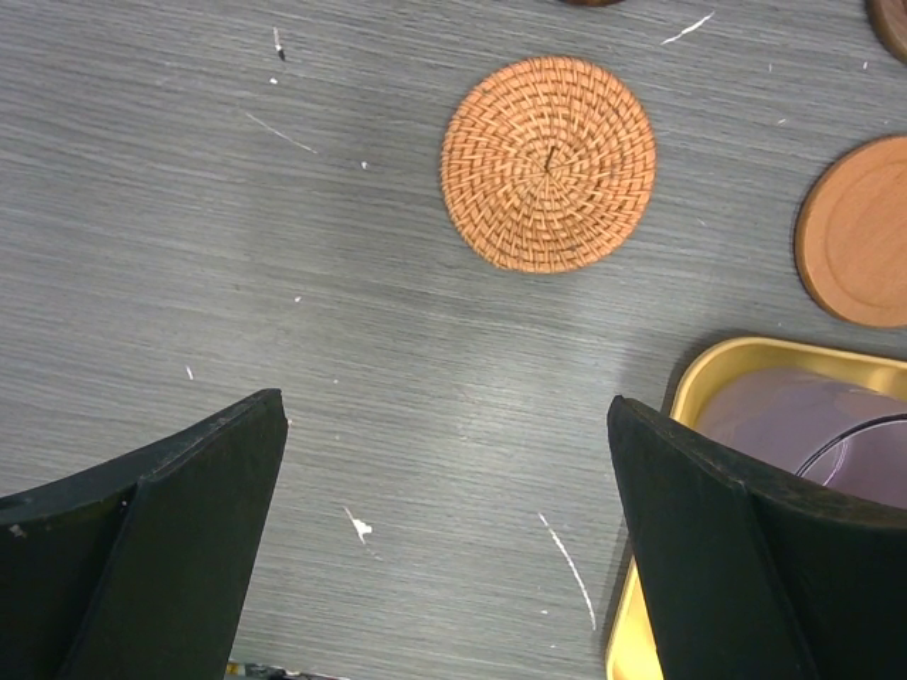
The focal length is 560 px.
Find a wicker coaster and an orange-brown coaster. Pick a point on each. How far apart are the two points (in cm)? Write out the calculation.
Wicker coaster: pixel (549, 145), depth ≈ 25.4 cm
Orange-brown coaster: pixel (852, 227), depth ≈ 25.9 cm
Offset in the image plane ≈ 14.9 cm
Depth offset = 25.9 - 25.4 = 0.5 cm
Straight-line distance = √(offset in the image plane² + depth offset²) = √(14.9² + 0.5²) = 14.9 cm
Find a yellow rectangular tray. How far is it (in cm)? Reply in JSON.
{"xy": [631, 659], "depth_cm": 31.0}
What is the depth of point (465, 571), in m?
0.305
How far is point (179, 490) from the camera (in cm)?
9.2
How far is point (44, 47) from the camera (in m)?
0.253
